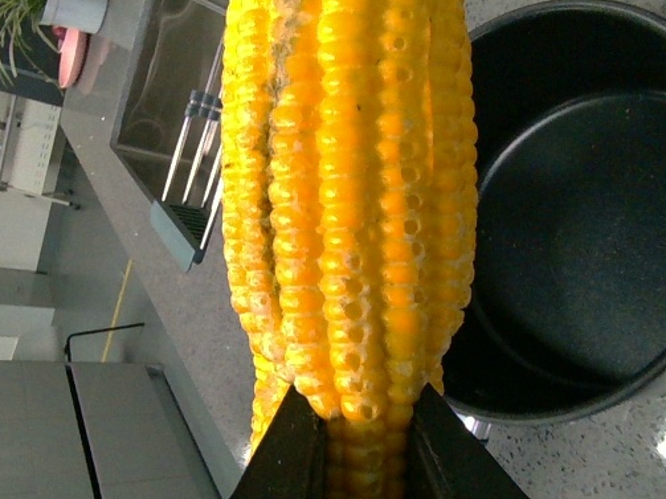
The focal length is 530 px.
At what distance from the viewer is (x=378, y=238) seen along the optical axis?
8.1cm

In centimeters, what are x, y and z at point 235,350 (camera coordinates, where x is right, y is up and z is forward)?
(-9.7, -10.0, 51.8)

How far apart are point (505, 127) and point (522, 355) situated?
0.396 feet

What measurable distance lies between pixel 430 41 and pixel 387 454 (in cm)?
6.5

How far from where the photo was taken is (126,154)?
96.2cm

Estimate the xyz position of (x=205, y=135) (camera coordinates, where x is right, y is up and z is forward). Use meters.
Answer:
(-0.176, 0.158, 0.721)

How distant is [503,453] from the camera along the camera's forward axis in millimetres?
286

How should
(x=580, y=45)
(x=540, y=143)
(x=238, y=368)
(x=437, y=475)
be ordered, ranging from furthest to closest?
1. (x=238, y=368)
2. (x=540, y=143)
3. (x=580, y=45)
4. (x=437, y=475)

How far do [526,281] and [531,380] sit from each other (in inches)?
2.13

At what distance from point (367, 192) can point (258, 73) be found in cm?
2.8

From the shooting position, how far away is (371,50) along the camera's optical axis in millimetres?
80

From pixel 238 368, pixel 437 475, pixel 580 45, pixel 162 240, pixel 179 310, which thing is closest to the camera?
pixel 437 475

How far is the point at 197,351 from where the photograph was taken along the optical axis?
57.9 centimetres

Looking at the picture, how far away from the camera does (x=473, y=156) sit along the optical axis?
93mm

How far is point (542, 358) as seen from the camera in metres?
0.268

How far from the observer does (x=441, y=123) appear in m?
0.086

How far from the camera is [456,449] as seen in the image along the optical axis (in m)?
0.074

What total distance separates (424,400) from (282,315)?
26 mm

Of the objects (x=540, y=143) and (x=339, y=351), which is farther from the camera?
(x=540, y=143)

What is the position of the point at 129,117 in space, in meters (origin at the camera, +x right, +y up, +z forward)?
(-0.393, 0.256, 0.994)

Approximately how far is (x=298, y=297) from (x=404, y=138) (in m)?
0.029

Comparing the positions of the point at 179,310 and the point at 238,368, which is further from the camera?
the point at 179,310

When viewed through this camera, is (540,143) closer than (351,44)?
No
